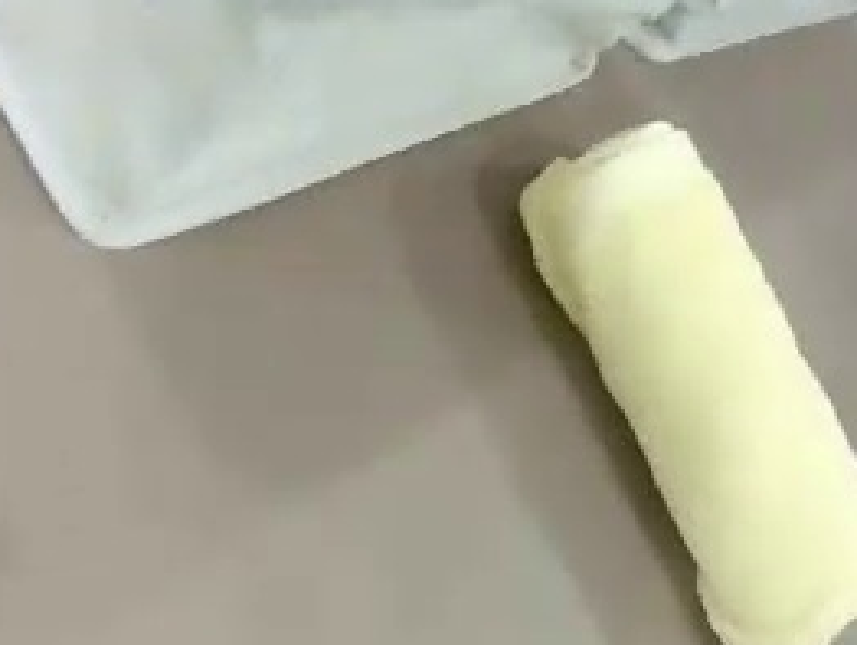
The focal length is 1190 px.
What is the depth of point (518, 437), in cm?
44.3
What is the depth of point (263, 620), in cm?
35.5
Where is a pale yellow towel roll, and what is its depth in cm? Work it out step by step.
Location: (642, 253)
Endpoints: (594, 149), (833, 641)
Span in pixels = √((833 − 594)² + (641 − 149)²) = 547 px
True span ≈ 20.6 cm
Depth = focal length × true span ÷ span in pixels = 1190 × 20.6 ÷ 547 = 44.8 cm
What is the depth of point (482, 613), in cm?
40.8
